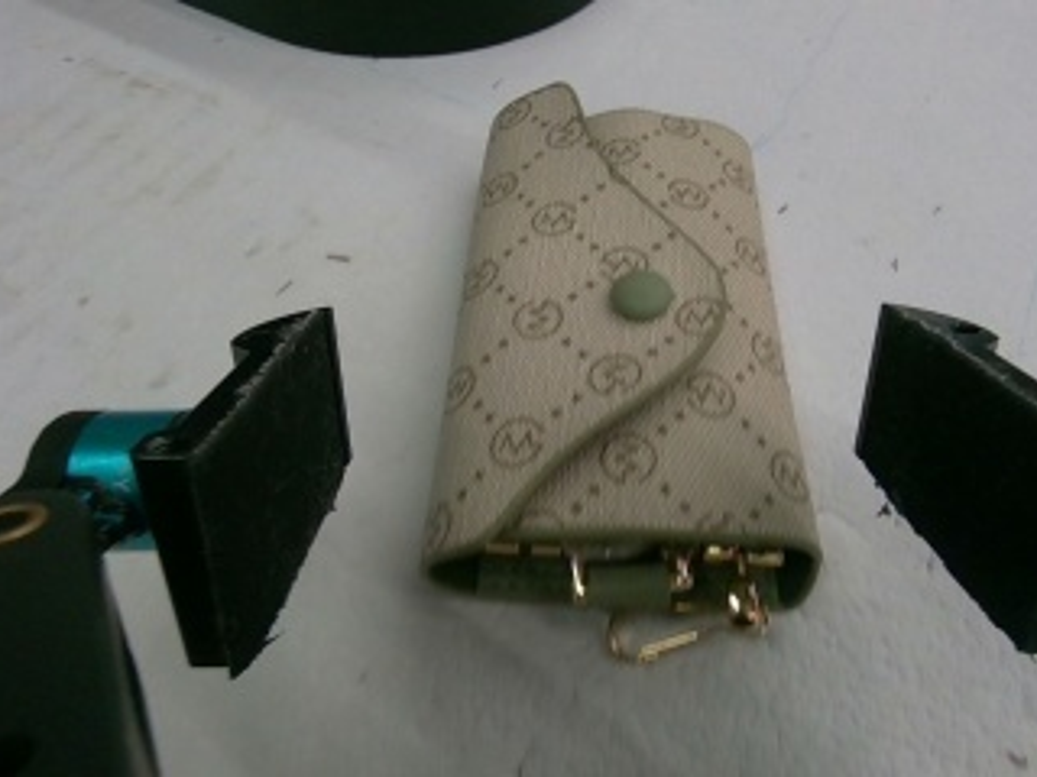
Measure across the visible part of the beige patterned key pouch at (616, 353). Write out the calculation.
Actual size ≈ 5.7 cm
Edges: (459, 330), (783, 379)
Size in pixels = √((783 − 459)² + (379 − 330)²) = 328 px
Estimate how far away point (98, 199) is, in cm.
17.3
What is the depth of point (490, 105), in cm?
19.3
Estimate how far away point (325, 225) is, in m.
0.168
